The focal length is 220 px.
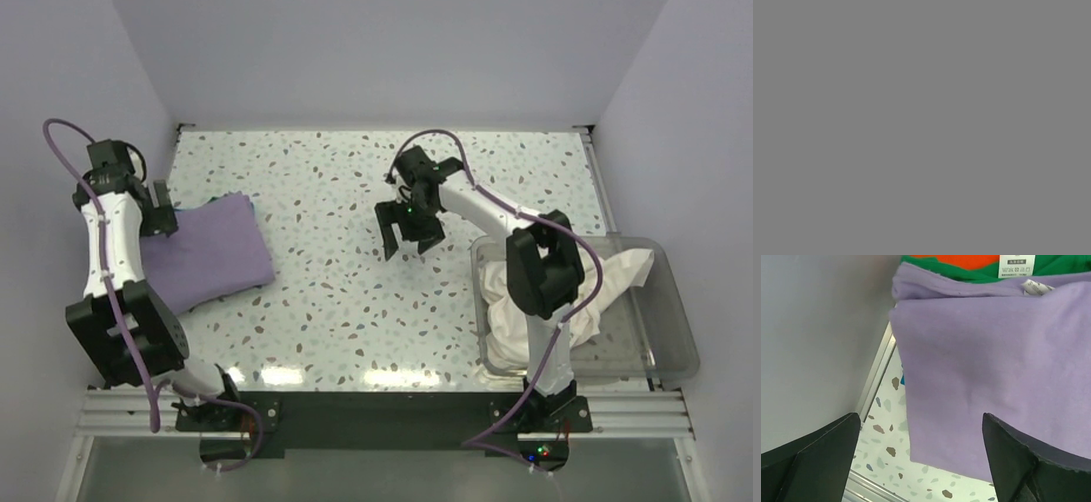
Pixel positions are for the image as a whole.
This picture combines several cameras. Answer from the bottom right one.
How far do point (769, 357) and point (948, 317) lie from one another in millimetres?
132

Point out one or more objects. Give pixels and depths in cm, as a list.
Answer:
- metal rail (874, 379): 33.2 cm
- lavender t-shirt (1002, 373): 20.5 cm

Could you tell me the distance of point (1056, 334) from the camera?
7.42 inches

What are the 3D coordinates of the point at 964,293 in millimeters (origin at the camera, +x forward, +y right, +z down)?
(182, 31, -70)

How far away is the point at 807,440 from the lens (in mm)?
95

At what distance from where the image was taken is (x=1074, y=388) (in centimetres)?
20.6

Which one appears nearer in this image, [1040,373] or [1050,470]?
[1050,470]

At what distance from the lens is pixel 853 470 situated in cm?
39.7

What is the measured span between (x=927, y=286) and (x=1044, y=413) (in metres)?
0.17

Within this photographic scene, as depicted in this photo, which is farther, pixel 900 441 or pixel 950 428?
pixel 900 441

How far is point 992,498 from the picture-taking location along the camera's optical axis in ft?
1.13

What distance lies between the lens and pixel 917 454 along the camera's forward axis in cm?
26.6

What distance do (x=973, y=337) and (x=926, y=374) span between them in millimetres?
60

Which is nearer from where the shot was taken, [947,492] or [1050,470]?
[1050,470]

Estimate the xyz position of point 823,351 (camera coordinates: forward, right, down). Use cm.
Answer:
(19.3, -8.8, -2.4)

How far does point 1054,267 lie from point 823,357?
0.22 meters

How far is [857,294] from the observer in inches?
7.68

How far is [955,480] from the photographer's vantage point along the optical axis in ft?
1.15
